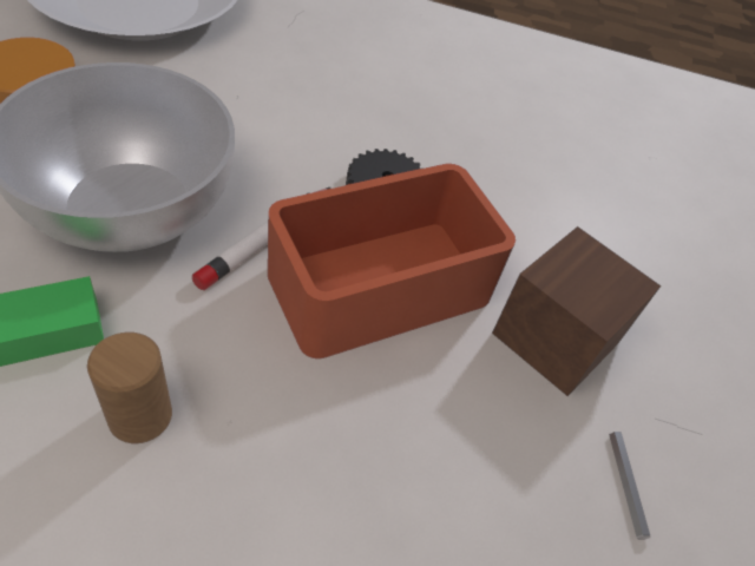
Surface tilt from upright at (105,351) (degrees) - 90°
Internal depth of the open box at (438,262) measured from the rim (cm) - 4.1 cm
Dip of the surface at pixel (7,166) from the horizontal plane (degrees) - 72°
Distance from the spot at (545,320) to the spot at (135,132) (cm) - 24.2 cm
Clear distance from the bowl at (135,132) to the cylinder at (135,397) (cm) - 5.5 cm
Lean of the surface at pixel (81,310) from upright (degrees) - 90°
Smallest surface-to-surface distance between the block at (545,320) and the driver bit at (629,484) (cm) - 2.5 cm
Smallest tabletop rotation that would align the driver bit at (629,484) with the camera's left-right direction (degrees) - 88°
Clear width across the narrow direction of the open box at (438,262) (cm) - 5.3 cm
